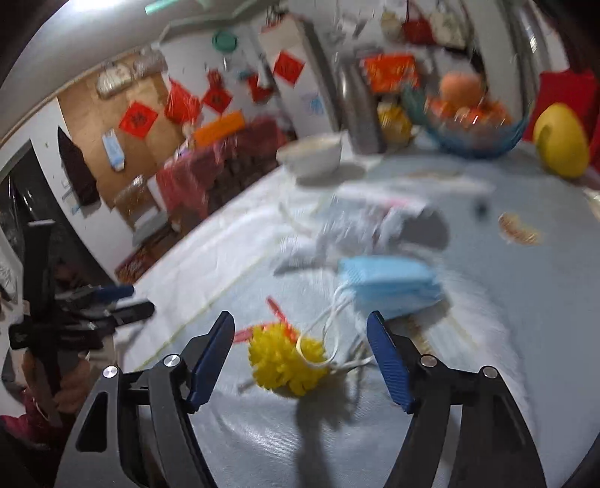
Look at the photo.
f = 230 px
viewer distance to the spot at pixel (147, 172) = 1.78 m
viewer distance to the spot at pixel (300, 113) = 2.27 m
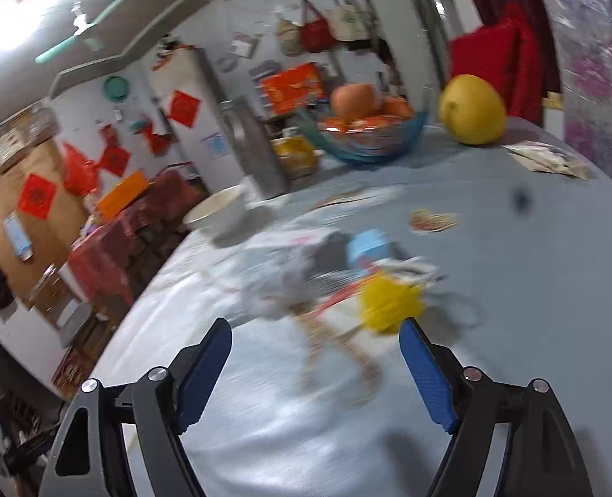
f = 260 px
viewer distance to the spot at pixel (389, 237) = 0.27 m
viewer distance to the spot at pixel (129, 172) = 2.20 m
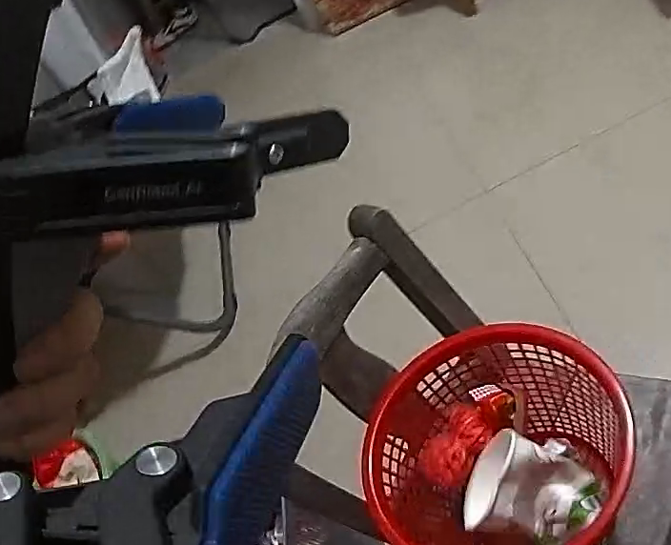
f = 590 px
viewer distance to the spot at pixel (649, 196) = 0.94 m
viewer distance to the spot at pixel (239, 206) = 0.17 m
